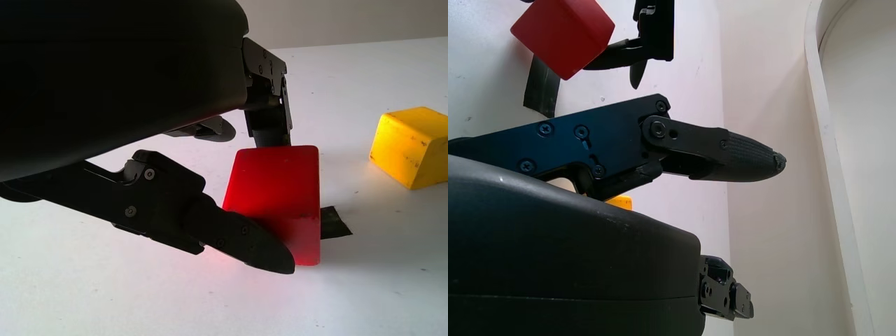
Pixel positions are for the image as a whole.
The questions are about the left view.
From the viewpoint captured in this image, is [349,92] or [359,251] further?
[349,92]

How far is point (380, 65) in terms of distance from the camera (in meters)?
0.420

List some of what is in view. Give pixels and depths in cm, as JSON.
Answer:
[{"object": "black tape strip", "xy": [335, 222], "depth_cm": 18.8}]

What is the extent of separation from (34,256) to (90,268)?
0.044 meters

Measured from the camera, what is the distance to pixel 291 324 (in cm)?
13.7

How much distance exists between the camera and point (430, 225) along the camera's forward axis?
180mm

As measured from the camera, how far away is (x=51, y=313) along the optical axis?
149 millimetres

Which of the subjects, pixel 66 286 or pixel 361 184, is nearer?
pixel 66 286

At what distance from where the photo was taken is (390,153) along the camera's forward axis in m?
0.217

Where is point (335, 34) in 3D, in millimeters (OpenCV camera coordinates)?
(223, -261, 540)

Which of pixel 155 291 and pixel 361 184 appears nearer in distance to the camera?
pixel 155 291

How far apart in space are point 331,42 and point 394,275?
51.5 centimetres

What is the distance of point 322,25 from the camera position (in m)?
0.531

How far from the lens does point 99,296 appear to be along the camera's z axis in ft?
0.507

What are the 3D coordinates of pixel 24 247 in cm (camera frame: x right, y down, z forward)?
(-13.7, 5.6, 18.7)

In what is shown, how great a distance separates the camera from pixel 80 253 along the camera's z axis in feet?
0.587

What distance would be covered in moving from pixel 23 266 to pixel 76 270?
0.037m

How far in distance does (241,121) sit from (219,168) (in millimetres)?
88
